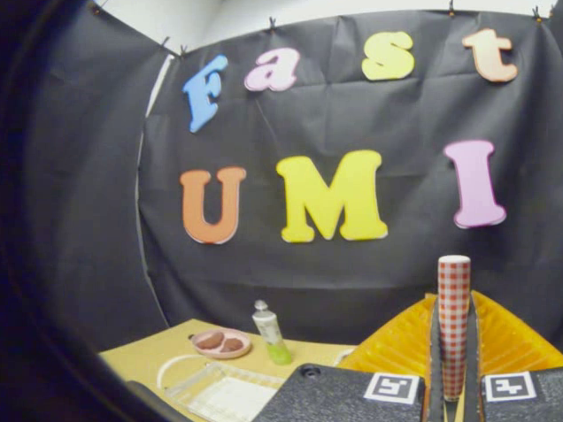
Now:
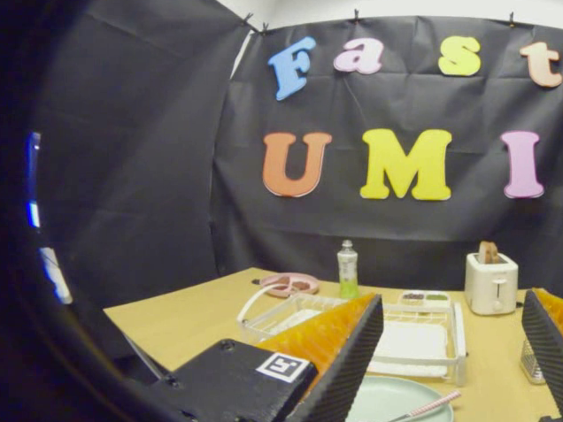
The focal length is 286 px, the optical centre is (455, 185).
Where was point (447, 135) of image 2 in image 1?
[375, 156]
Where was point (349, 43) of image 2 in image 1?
[262, 57]
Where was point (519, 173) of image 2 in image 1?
[471, 195]
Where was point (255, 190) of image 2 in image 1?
[179, 238]
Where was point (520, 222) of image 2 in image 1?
[481, 254]
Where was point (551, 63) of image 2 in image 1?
[502, 53]
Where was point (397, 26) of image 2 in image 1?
[315, 30]
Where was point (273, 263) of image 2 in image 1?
[213, 314]
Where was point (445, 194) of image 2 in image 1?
[381, 230]
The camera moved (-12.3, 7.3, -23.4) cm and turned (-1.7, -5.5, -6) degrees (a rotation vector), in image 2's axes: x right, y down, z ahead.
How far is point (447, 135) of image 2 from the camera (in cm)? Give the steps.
Same point in image 1: (375, 156)
Lens distortion: too large to triangulate
Depth by eye ~ 113.2 cm
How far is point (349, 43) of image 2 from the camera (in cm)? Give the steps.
Same point in image 1: (262, 57)
Lens distortion: too large to triangulate
Depth by eye ~ 112.7 cm
